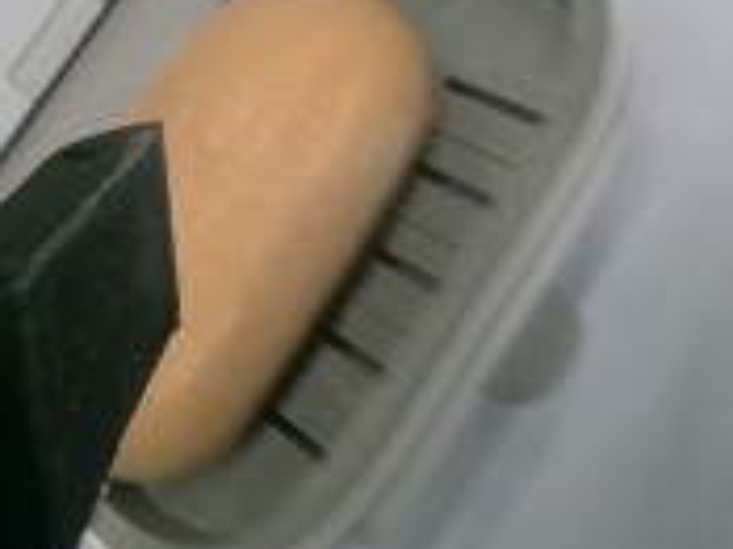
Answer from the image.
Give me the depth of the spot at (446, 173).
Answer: around 17cm
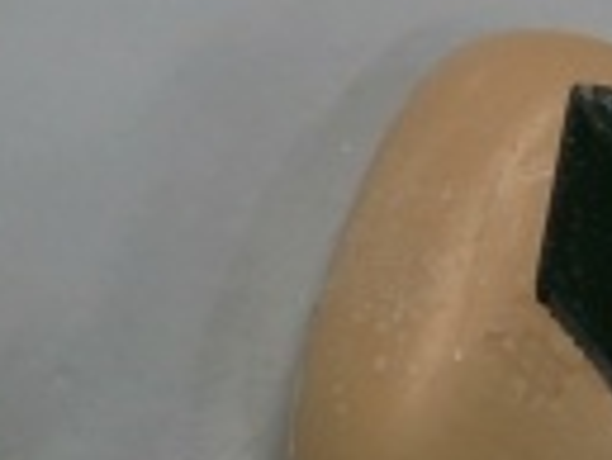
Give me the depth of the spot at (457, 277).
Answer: around 15cm
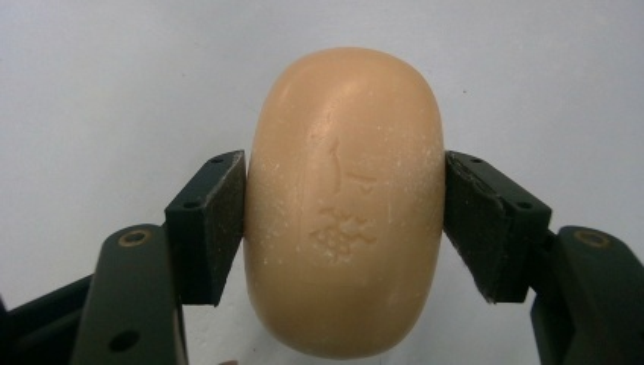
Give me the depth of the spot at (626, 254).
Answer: around 6cm
